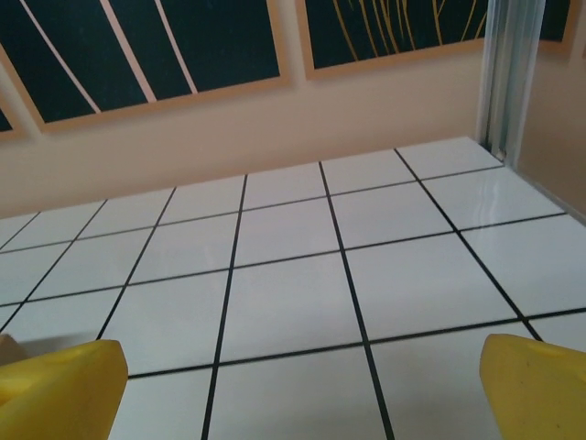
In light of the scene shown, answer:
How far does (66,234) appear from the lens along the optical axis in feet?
1.43

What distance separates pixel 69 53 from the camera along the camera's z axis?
1.375 feet

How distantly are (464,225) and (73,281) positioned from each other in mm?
369

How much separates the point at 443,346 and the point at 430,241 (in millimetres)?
108

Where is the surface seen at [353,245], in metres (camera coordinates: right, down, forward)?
(0.054, 0.019, 0.320)

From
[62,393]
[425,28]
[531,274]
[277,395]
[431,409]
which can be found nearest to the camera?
[62,393]

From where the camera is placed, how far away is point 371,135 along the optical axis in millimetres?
486

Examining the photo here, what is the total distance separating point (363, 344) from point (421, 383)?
4.2cm

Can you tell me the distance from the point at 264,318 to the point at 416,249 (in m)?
0.14

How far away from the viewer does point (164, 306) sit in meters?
0.30

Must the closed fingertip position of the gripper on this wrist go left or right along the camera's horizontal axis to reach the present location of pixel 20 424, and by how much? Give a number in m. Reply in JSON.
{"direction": "left", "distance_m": 0.048}

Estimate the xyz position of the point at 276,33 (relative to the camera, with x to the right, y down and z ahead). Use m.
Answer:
(-0.018, -0.222, 0.419)

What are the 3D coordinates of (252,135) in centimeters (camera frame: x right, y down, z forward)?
(-5.4, -11.7, 48.0)

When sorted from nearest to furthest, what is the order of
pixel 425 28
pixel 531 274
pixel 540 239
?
pixel 531 274 → pixel 540 239 → pixel 425 28

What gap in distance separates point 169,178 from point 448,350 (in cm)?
41.5

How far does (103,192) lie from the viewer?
1.673ft

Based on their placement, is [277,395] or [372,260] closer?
[277,395]

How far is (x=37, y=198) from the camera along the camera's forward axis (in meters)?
0.51

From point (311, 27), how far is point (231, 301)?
325 mm

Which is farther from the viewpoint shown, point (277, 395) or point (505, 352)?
point (277, 395)

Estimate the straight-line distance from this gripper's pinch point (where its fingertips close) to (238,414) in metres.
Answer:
0.14

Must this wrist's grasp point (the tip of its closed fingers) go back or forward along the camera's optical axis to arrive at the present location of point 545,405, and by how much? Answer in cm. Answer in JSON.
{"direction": "back", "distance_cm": 2.3}

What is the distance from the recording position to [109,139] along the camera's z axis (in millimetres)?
474

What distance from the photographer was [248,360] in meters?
0.24

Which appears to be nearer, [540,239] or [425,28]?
[540,239]

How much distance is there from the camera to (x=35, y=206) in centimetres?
51.6

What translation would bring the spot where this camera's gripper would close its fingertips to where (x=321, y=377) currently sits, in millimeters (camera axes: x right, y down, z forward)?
(16, 58, 125)
